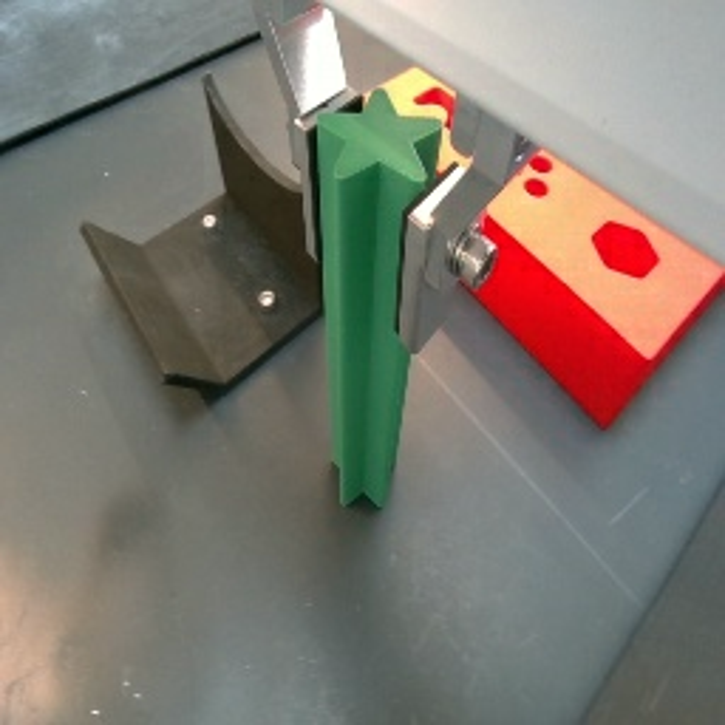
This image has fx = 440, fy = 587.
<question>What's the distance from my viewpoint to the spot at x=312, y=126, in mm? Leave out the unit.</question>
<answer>132</answer>
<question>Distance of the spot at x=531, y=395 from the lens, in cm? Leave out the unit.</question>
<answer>25.8</answer>
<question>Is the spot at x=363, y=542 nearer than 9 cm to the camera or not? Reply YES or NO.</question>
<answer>NO</answer>
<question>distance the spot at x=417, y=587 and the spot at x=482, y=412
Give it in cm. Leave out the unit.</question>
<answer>8.5</answer>
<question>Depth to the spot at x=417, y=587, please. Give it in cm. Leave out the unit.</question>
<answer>20.9</answer>
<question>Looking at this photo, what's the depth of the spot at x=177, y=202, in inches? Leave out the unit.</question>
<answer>13.5</answer>
